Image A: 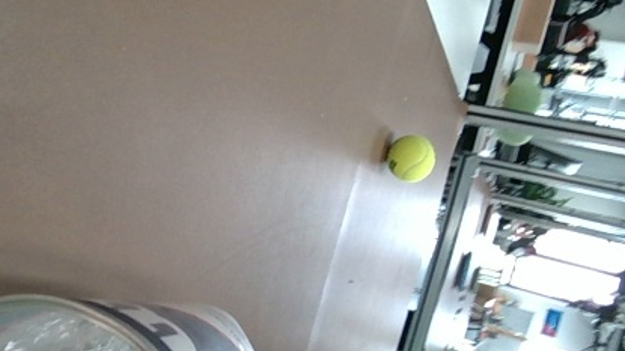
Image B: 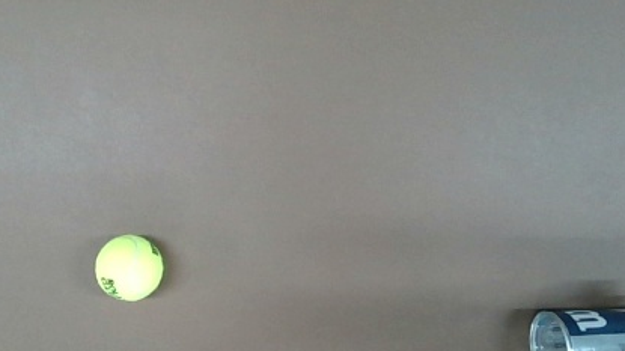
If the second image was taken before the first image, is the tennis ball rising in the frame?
yes
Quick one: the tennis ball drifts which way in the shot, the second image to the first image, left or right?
right
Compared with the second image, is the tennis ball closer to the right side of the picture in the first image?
yes
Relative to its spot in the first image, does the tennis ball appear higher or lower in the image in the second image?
lower
